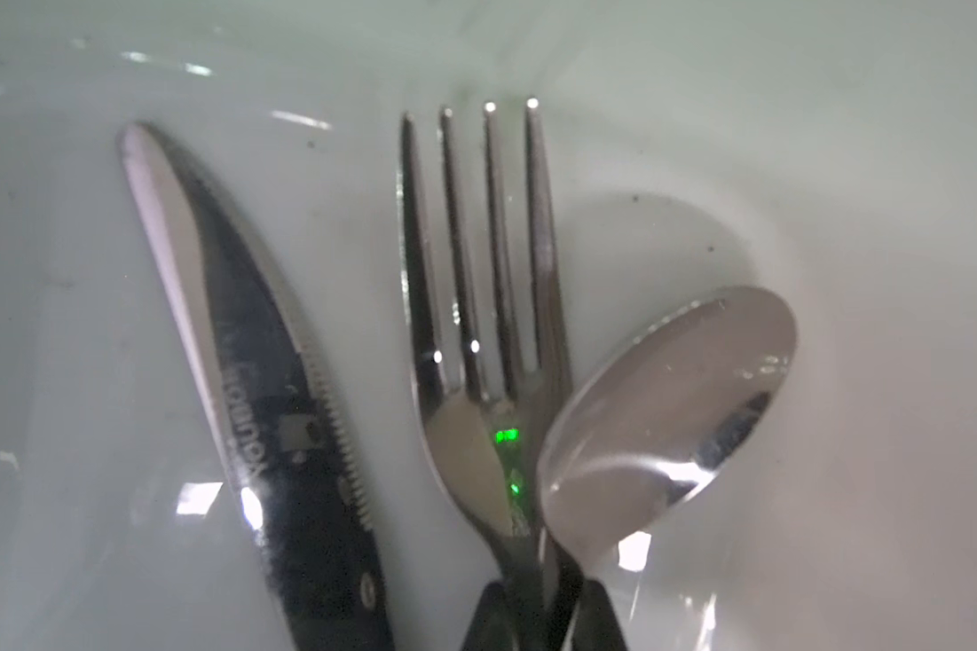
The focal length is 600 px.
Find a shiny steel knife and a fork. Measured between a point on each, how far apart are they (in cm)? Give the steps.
Shiny steel knife: at (274, 420), depth ≈ 8.3 cm
Fork: at (487, 420), depth ≈ 8.7 cm
Gap across the image ≈ 2.9 cm
Depth gap = 8.7 − 8.3 = 0.4 cm
Total distance = √(gap across the image² + depth gap²) = √(2.9² + 0.4²) = 2.9 cm
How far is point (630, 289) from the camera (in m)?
0.091
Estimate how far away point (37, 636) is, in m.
0.081
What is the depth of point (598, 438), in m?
0.087
